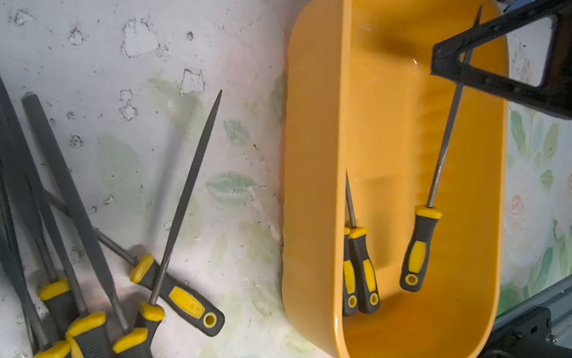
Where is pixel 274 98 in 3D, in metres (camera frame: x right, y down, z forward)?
(-0.010, -0.049, 0.237)

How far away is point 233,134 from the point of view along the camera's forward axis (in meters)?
0.218

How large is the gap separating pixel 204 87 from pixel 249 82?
0.102 feet

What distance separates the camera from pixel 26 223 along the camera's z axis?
15.0cm

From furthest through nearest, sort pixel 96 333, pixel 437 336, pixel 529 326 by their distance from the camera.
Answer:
pixel 529 326 → pixel 437 336 → pixel 96 333

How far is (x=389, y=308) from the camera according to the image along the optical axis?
0.289 metres

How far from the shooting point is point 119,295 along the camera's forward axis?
177 millimetres

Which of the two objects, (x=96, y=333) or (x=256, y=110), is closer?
(x=96, y=333)

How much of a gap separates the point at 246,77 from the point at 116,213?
0.111 metres

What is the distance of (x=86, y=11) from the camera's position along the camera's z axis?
0.561 feet

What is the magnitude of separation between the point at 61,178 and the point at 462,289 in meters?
0.279

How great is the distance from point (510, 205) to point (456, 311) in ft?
0.670

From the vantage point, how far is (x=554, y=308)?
485 millimetres

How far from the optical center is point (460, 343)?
0.258 m

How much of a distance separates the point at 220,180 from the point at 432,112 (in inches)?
7.37

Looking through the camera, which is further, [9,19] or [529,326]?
[529,326]

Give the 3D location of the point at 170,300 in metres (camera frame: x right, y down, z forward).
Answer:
(-0.063, 0.062, 0.181)

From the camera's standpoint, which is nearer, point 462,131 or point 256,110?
point 256,110

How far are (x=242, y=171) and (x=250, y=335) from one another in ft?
0.327

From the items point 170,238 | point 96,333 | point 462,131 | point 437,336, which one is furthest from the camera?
point 462,131

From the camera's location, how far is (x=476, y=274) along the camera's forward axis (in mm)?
275

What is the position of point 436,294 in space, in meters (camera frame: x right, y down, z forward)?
(0.115, 0.085, 0.289)

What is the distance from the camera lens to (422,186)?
0.306 metres
